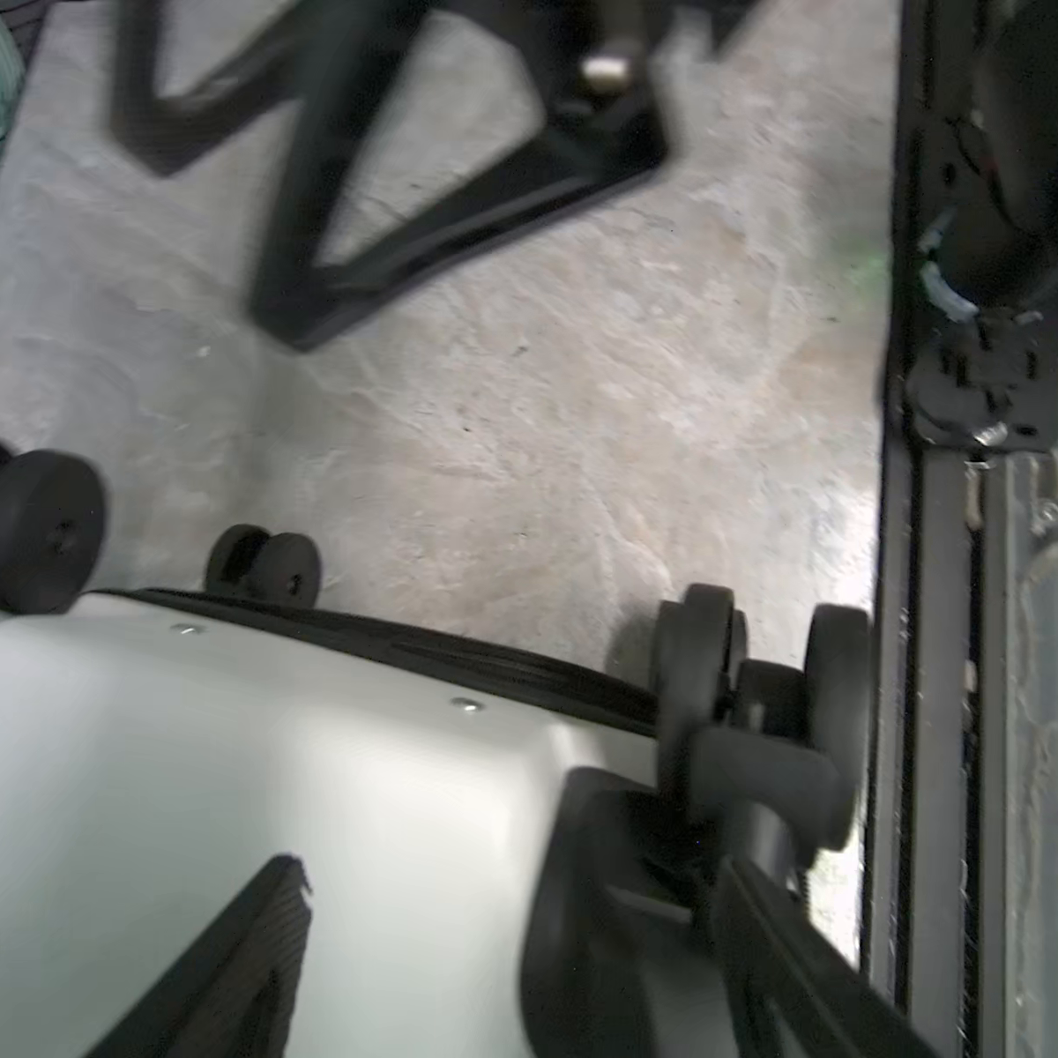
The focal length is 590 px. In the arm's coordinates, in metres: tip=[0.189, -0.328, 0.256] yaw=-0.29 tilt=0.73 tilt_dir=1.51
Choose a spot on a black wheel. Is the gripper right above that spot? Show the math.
Black wheel: at (35, 523)
Where the gripper would land: (555, 806)
Gap right in the picture ≈ -0.178 m
Gap up in the picture ≈ 0.077 m
Picture right, in the arm's axes = (cos(yaw), sin(yaw)) = (cos(-0.29), sin(-0.29)) = (0.958, -0.286)
Picture up, in the arm's axes = (-sin(yaw), cos(yaw)) = (0.286, 0.958)
Move = gap right * picture right + gap up * picture up = -0.178 * (0.958, -0.286) + 0.077 * (0.286, 0.958) = (-0.149, 0.125) m
Target = tip + move = (0.189, -0.328) + (-0.149, 0.125) = (0.040, -0.203) m
Distance to move = sqrt((-0.149)^2 + 0.125^2) = 0.194 m
Lined up (within 0.02 m)? 0.194 >= 0.02, so no
